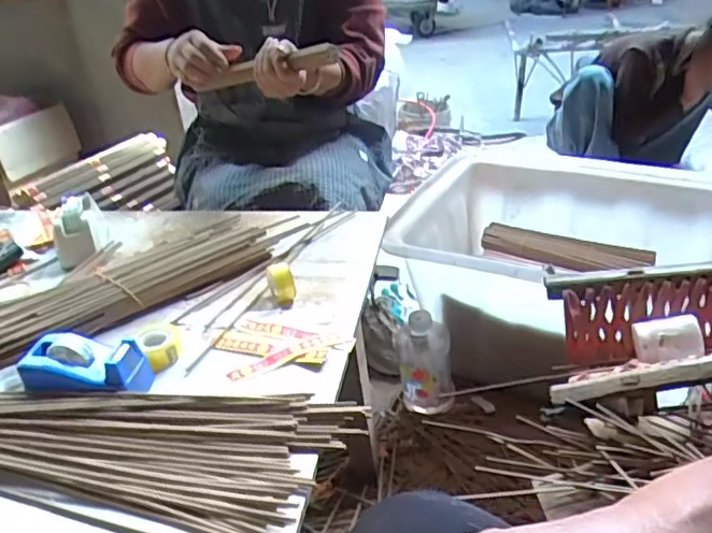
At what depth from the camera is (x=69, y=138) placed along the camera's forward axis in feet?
6.840

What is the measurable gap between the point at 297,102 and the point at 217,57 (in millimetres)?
169

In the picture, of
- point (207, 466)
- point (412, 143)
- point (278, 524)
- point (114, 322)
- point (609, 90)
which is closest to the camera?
point (278, 524)

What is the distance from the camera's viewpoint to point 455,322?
1.062 meters

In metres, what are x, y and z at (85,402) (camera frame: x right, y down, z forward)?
(-0.226, 0.114, 0.523)

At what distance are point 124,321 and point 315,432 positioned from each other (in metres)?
0.280

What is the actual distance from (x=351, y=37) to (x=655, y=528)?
39.36 inches

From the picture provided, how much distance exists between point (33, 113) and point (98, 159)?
0.845 meters

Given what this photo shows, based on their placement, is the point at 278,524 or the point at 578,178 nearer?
the point at 278,524

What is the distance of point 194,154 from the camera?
1.139 m

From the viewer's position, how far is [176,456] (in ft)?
1.592

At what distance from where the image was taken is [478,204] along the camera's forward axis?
1279mm

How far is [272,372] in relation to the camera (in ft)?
1.886

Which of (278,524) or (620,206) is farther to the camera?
(620,206)

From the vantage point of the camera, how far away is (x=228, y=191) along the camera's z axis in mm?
965

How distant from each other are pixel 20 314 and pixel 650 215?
41.54 inches

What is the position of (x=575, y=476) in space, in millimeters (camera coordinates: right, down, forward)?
(237, 226, 673)

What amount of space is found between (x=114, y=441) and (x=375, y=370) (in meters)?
0.732

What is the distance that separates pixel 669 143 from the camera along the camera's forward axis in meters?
1.688

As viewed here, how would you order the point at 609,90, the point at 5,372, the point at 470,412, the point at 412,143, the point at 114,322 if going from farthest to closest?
the point at 412,143, the point at 609,90, the point at 470,412, the point at 114,322, the point at 5,372

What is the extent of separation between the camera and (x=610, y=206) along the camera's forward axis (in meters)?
1.180

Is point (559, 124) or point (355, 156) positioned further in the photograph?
point (559, 124)

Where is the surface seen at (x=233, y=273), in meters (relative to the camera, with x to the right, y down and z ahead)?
(-0.141, 0.008, 0.723)
